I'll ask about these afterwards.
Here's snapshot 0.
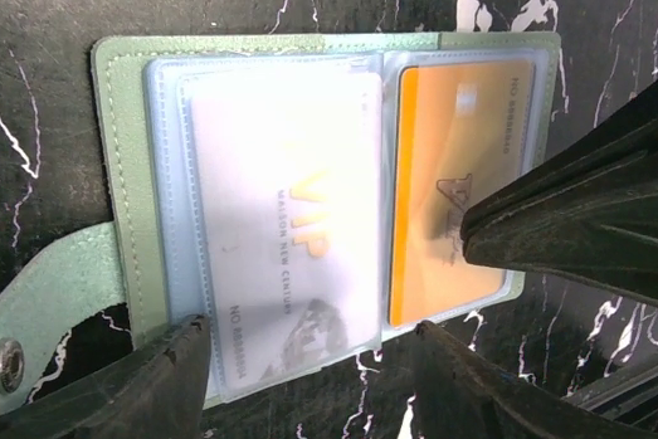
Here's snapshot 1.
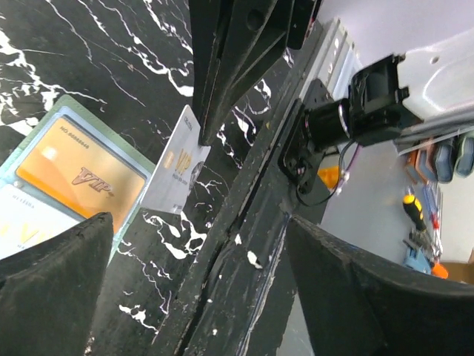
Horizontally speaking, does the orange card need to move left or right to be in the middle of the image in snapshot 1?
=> right
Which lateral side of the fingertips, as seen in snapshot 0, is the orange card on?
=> right
